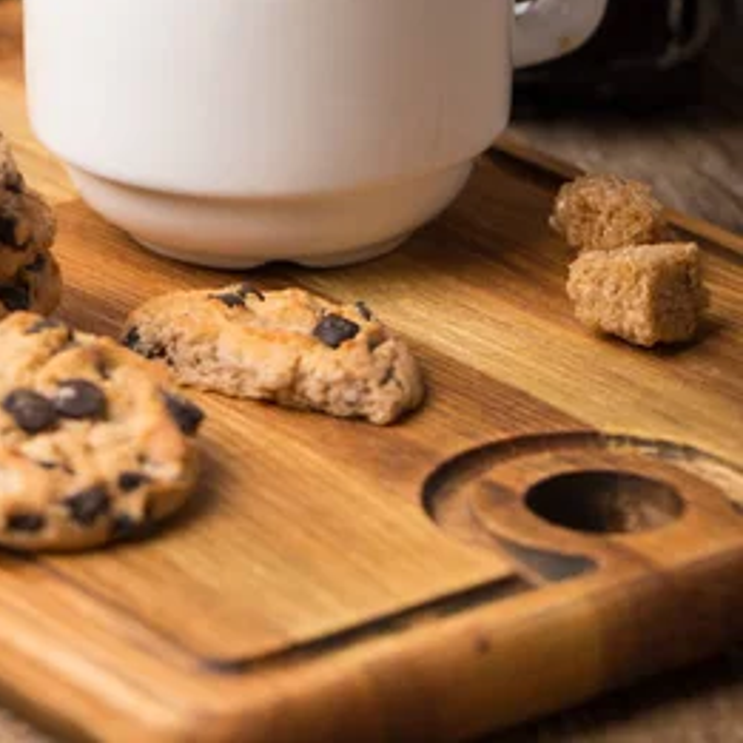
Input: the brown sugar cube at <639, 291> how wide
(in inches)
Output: 0.9
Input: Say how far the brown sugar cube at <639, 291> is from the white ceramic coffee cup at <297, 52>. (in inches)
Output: 2.9
